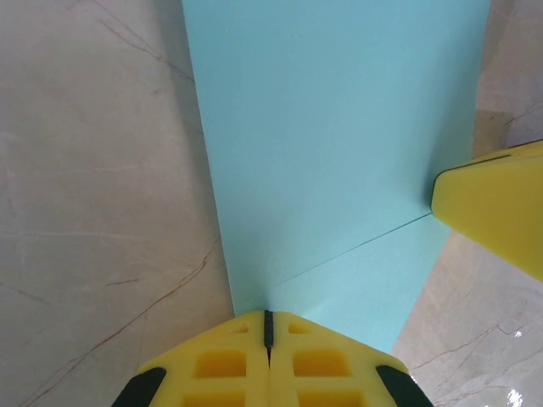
The surface at (x=269, y=222) and the surface at (x=18, y=364) sit about 61mm from each other.
The estimated depth of the surface at (x=256, y=280) from the camera is 88mm.
Taking depth into account, the surface at (x=237, y=351) and the surface at (x=256, y=280) are 22mm apart.
A straight line from the surface at (x=251, y=259) to the surface at (x=159, y=298) would be 24mm long.
